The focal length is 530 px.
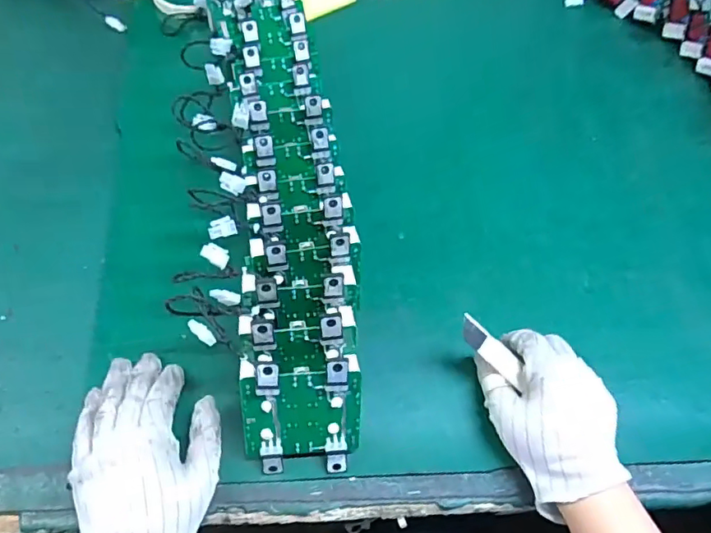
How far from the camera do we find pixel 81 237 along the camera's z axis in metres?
0.486

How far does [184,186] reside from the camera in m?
0.525

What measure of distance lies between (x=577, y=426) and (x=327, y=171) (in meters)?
0.272

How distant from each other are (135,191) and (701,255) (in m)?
0.549

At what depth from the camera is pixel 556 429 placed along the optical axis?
0.382 meters

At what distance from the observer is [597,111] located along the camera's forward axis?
63.5 centimetres

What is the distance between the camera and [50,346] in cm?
42.9

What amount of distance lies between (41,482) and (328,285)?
26.1cm

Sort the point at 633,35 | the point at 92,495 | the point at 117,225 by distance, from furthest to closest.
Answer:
the point at 633,35 > the point at 117,225 > the point at 92,495

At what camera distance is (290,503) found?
38.6 cm

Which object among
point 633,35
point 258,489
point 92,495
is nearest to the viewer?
point 92,495

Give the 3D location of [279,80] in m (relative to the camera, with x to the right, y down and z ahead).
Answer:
(-0.074, -0.175, 0.519)

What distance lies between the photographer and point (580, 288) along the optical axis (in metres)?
0.506

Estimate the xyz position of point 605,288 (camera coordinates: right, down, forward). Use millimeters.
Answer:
(230, 23, 509)

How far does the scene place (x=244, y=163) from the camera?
46.1 centimetres

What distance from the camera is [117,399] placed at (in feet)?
1.263

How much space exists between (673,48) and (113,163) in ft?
2.214

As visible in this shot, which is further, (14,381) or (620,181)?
(620,181)

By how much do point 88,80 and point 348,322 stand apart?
43.4 cm

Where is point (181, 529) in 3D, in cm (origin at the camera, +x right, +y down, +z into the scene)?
(-11.7, 17.7, 33.8)

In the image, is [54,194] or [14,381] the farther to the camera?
[54,194]

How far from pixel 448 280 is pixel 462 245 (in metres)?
0.043

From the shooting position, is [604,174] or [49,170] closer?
[49,170]
